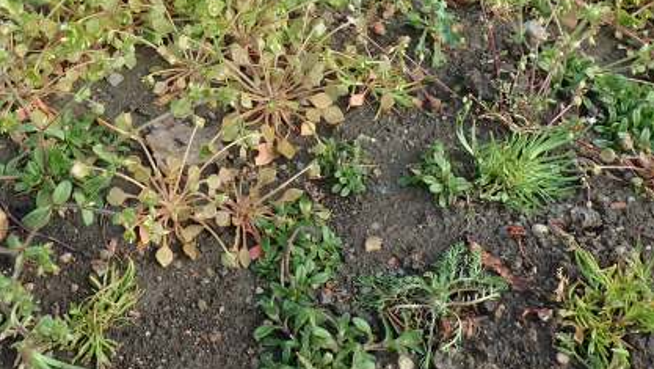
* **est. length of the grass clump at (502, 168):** 7.7 cm
